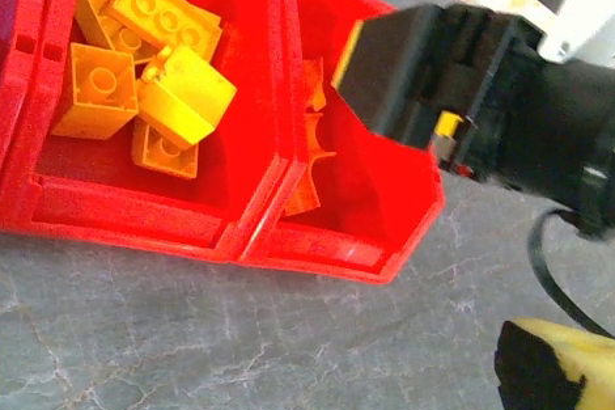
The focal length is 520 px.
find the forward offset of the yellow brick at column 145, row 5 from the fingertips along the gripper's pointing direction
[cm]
22.1cm
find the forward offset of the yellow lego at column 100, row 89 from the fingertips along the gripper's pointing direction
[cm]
15.9cm
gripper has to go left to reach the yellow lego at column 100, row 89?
yes
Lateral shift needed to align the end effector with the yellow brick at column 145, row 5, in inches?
left by 2.1in
